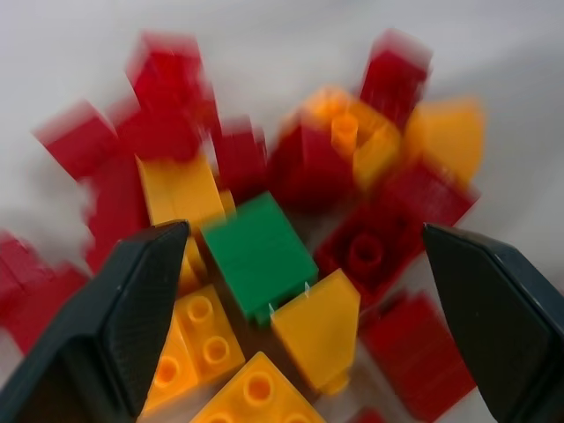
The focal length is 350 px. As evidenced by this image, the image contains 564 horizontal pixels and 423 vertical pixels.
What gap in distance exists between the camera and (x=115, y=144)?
162 mm

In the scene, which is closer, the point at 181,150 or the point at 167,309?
the point at 167,309

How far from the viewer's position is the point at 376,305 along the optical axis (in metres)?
0.14

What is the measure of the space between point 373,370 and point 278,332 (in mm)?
42

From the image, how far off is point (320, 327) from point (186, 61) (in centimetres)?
14.5

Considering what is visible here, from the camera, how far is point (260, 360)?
0.369ft

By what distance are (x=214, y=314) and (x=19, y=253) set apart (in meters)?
0.09

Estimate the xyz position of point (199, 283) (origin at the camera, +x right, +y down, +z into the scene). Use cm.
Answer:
(-3.3, 2.8, 13.7)

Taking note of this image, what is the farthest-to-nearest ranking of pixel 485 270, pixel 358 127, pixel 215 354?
pixel 358 127
pixel 215 354
pixel 485 270

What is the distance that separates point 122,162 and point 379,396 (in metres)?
0.14

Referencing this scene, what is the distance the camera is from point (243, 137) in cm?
15.8

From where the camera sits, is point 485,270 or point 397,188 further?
point 397,188

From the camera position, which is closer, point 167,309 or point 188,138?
point 167,309

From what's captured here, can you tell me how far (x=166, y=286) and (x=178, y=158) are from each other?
82 millimetres

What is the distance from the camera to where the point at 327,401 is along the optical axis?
0.13 meters

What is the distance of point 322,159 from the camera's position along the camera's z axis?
0.478 ft

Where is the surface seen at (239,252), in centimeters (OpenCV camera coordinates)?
(-1.6, 1.5, 13.0)

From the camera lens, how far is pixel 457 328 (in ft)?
0.27

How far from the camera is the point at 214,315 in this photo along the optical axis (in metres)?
0.12

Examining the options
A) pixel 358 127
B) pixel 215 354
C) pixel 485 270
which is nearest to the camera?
pixel 485 270

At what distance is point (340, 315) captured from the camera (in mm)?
118

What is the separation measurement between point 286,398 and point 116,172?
119 millimetres

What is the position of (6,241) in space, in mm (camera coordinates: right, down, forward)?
(-113, 12, 141)
